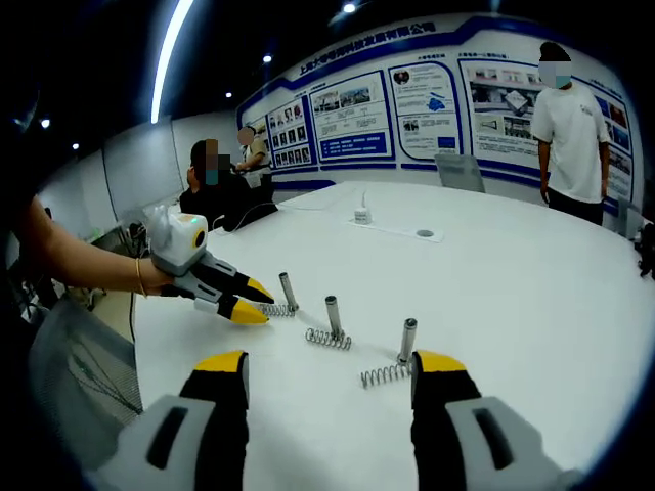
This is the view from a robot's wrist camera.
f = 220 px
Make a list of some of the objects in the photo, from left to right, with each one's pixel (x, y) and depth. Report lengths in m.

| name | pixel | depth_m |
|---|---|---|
| metal spring | [271, 310] | 0.295 |
| metal cylindrical pin | [293, 304] | 0.290 |
| metal spring | [318, 337] | 0.241 |
| metal cylindrical pin | [331, 301] | 0.220 |
| metal spring | [396, 371] | 0.182 |
| metal cylindrical pin | [409, 329] | 0.168 |
| gray mesh chair | [455, 171] | 1.170 |

